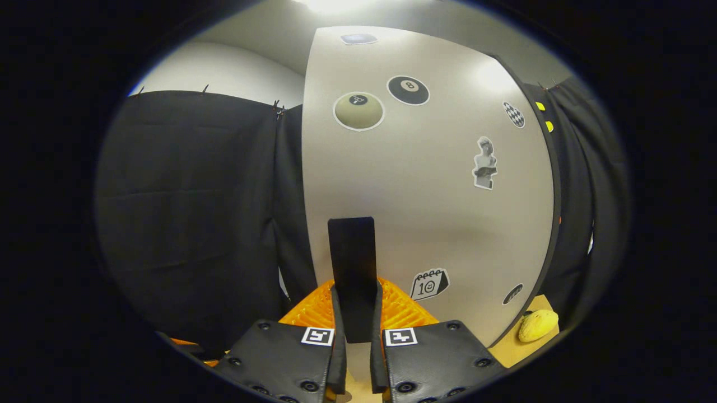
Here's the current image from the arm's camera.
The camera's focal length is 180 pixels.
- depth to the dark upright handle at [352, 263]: 0.123 metres
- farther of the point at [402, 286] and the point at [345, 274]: the point at [402, 286]
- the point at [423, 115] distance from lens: 0.151 metres
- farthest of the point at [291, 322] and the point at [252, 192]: the point at [252, 192]
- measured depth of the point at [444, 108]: 0.153 metres
